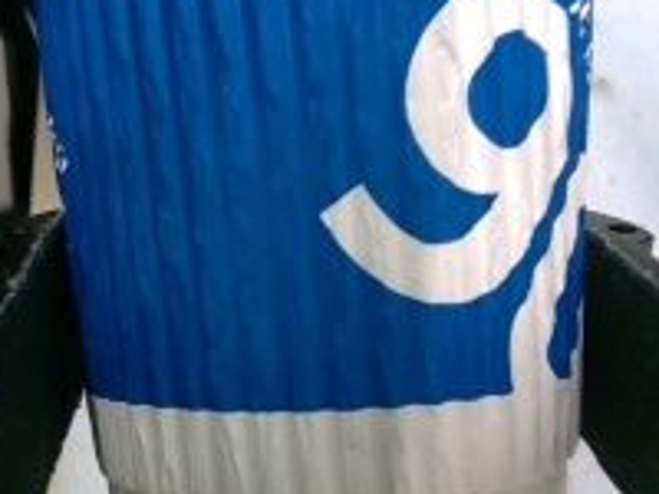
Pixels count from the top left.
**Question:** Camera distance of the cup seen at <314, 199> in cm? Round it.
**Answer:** 7 centimetres

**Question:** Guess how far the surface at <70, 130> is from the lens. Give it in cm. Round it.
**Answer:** 8 centimetres

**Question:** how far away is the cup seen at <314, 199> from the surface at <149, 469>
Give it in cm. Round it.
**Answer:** 4 centimetres

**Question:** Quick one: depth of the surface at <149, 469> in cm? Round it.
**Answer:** 8 centimetres

